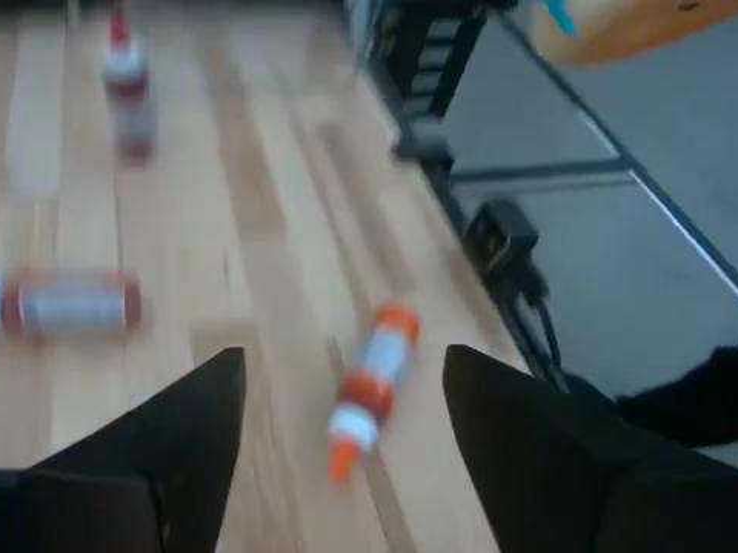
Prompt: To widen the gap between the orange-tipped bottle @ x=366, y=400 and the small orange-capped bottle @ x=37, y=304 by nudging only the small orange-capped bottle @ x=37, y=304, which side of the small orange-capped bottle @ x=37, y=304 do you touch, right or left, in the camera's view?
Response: right

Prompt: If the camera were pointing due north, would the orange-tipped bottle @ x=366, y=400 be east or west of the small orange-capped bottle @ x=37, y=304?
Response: east

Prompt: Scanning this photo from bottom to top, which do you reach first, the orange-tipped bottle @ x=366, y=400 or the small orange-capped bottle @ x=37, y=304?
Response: the orange-tipped bottle

